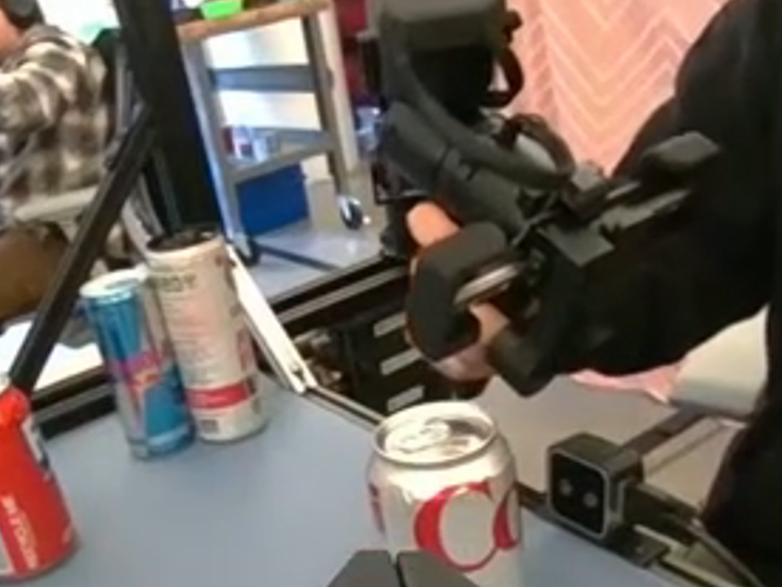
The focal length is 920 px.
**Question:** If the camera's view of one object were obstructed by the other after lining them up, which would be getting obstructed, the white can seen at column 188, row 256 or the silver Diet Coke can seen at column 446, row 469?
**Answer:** the white can

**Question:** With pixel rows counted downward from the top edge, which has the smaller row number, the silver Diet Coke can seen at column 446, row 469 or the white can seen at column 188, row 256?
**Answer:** the white can

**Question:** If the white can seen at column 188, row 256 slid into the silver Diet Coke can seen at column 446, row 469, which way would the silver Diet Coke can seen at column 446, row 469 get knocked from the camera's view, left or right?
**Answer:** right

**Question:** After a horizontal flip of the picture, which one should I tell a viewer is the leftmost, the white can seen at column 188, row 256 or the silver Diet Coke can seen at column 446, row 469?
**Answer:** the silver Diet Coke can

